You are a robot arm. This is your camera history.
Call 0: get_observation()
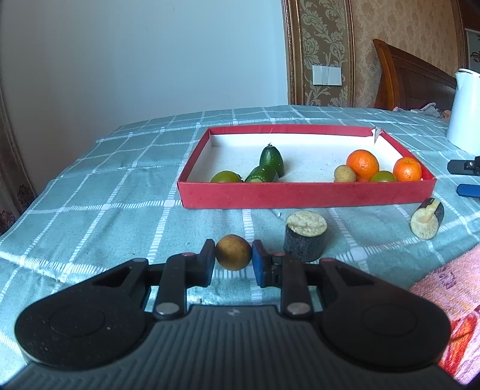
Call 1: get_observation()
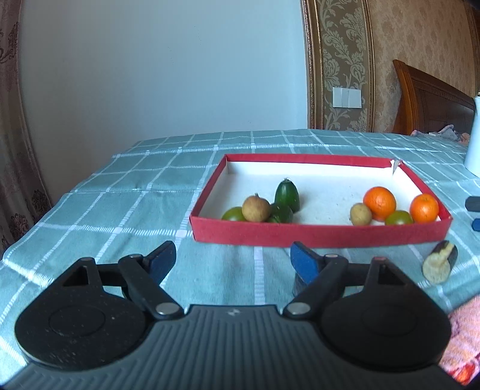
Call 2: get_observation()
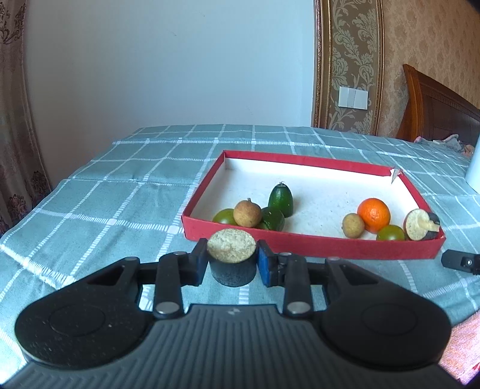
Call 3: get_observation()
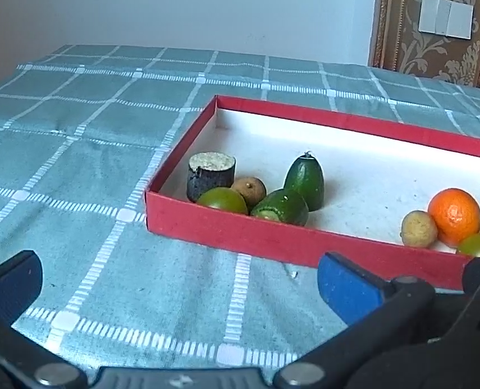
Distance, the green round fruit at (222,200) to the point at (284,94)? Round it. The green round fruit at (222,200) and the point at (284,94) are 31 centimetres apart.
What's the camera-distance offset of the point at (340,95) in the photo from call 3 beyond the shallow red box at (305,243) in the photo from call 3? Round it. Behind the shallow red box at (305,243) in the photo from call 3, at a greater camera distance, sits the point at (340,95) in the photo from call 3, by 30 centimetres.
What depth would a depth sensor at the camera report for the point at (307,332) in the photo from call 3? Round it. From the lens, the point at (307,332) in the photo from call 3 is about 22 centimetres away.
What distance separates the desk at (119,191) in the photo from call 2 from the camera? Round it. From where the picture was taken, the desk at (119,191) in the photo from call 2 is about 33 centimetres away.
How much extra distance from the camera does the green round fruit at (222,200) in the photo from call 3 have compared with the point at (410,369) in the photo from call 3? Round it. Along the optical axis, the green round fruit at (222,200) in the photo from call 3 is offset behind the point at (410,369) in the photo from call 3 by 20 centimetres.
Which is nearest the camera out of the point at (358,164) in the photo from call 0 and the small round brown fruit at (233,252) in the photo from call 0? Out of the point at (358,164) in the photo from call 0 and the small round brown fruit at (233,252) in the photo from call 0, closest to the camera is the small round brown fruit at (233,252) in the photo from call 0.
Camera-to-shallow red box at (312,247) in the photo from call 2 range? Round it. Relative to the camera, the shallow red box at (312,247) in the photo from call 2 sits at a depth of 20 centimetres.
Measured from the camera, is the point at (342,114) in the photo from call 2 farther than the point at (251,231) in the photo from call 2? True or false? True
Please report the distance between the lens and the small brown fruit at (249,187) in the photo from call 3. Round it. Looking through the camera, the small brown fruit at (249,187) in the photo from call 3 is about 29 centimetres away.
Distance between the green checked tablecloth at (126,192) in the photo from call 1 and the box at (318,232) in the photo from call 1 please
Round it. The actual distance between the green checked tablecloth at (126,192) in the photo from call 1 and the box at (318,232) in the photo from call 1 is close to 31 centimetres.
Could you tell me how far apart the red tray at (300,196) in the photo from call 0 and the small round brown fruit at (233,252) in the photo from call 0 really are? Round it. The small round brown fruit at (233,252) in the photo from call 0 lies at a distance from the red tray at (300,196) in the photo from call 0 of about 11 centimetres.
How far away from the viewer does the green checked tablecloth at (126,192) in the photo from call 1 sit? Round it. Along the camera's viewing axis, the green checked tablecloth at (126,192) in the photo from call 1 is 35 centimetres out.
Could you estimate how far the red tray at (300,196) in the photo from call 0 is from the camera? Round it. Measured from the camera, the red tray at (300,196) in the photo from call 0 is 21 centimetres away.
